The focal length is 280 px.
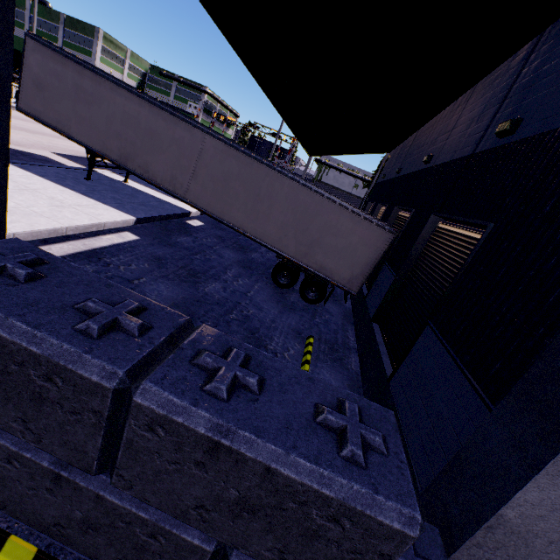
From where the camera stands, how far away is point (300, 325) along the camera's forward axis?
30.3ft

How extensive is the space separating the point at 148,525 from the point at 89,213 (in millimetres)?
8933

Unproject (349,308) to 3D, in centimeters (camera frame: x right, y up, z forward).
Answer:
(319, -130, 1284)

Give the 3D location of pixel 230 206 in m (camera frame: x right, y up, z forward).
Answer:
(-1.87, 2.77, 10.60)

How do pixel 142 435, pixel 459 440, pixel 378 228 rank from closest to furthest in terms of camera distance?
1. pixel 142 435
2. pixel 459 440
3. pixel 378 228

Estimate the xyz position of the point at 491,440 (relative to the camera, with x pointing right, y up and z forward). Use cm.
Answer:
(208, -158, 276)

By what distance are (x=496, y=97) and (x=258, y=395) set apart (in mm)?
8829

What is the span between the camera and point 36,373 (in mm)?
1823

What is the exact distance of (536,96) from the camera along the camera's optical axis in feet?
16.5

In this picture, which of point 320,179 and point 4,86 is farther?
point 320,179

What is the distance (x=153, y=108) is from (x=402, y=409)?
12.0 metres

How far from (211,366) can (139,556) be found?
5.42ft

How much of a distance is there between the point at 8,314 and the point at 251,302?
7.35m

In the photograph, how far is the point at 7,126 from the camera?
2.71 m

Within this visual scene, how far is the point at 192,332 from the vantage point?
2453 millimetres

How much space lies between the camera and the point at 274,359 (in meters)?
2.49

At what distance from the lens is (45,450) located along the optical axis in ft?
6.69

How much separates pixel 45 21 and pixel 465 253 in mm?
90049

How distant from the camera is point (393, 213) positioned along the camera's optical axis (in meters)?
12.1

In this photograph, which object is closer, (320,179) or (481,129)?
(481,129)

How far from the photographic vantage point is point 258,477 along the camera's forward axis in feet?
5.62

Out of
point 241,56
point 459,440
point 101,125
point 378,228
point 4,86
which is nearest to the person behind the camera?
point 4,86

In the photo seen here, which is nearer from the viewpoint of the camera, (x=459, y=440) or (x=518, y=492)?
(x=518, y=492)
